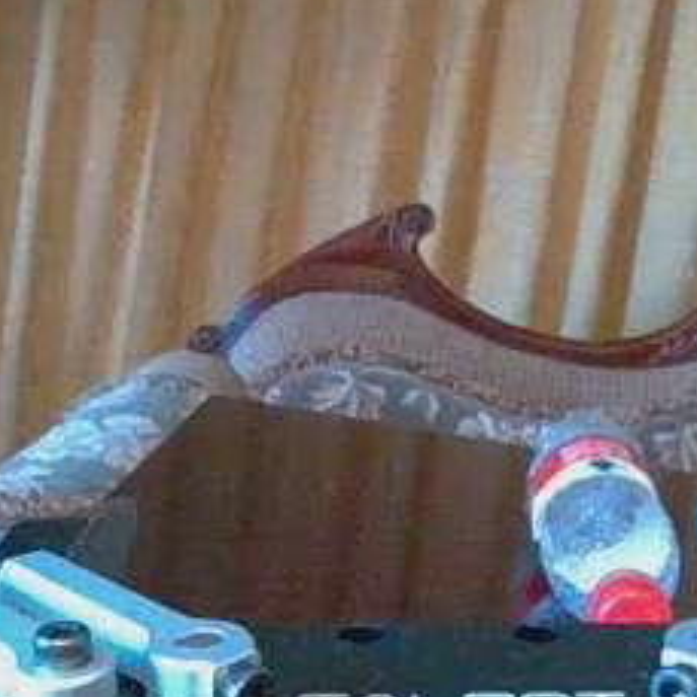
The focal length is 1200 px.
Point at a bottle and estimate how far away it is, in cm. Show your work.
Location: (604, 531)
Edge pixels: (536, 549), (663, 506)
Apparent size = √((663 - 536)² + (549 - 506)²) = 134 px
True size ≈ 6.3 cm
Distance from the camera = focal length × true size / apparent size = 1200 × 6.3 / 134 = 56.4 cm
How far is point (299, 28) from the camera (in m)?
2.538
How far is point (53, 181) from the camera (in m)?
2.601
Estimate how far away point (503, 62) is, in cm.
251.6
